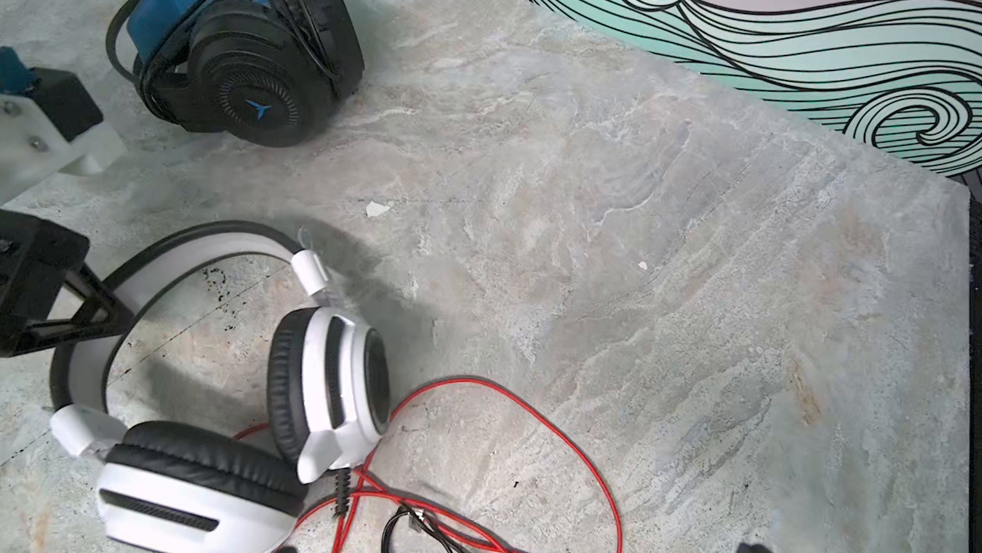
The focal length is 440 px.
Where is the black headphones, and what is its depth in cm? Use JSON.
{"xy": [249, 66], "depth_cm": 32.5}
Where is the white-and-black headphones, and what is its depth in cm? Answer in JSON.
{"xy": [197, 497], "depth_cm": 21.0}
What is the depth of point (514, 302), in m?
0.376
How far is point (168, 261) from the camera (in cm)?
30.6
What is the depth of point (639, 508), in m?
0.331
